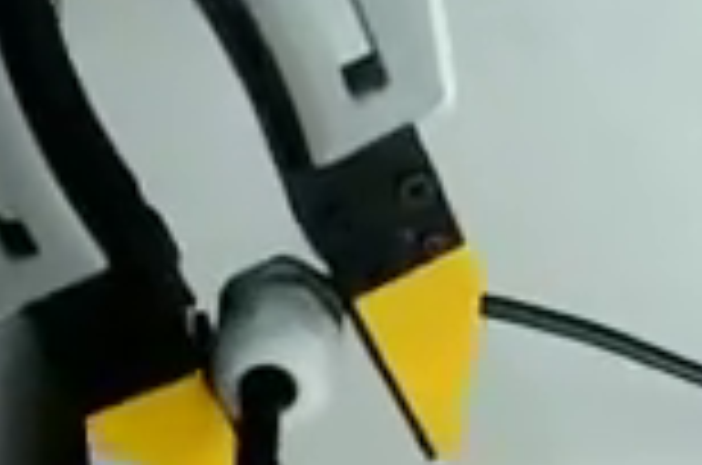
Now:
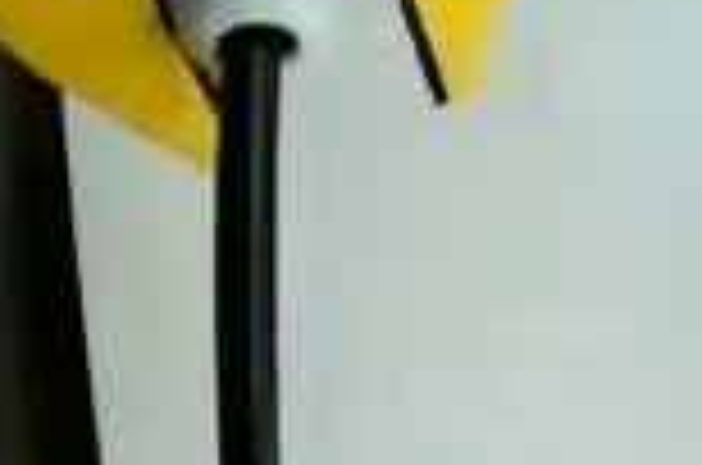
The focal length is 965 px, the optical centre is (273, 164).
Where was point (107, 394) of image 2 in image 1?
out of view
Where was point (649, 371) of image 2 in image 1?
out of view
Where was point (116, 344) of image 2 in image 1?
out of view
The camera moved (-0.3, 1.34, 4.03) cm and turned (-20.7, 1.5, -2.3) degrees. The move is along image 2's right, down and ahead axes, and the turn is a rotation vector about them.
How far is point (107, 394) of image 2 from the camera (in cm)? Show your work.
Same point in image 1: out of view, so can't triangulate
Estimated depth ≈ 19.6 cm
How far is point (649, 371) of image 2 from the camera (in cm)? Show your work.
Same point in image 1: out of view, so can't triangulate
Estimated depth ≈ 21.2 cm
